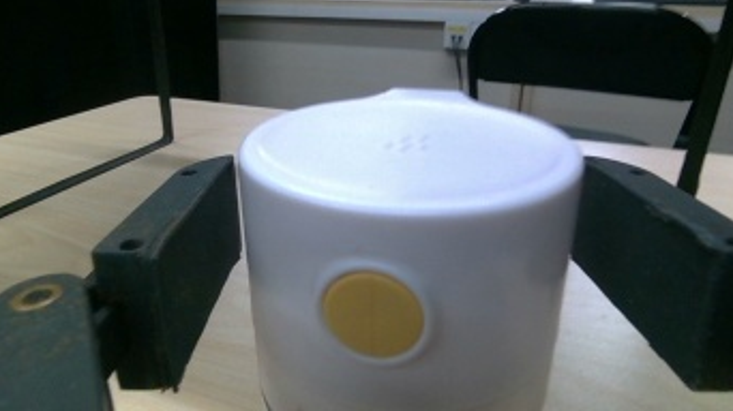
Input: Tell me if the plain yellow disc would slide into a 30 mm opening without touching the sides.
(A) Yes
(B) No
Output: A
Input: Distance of the plain yellow disc from the lens?
(A) 63 mm
(B) 105 mm
(C) 287 mm
(D) 173 mm
Output: A
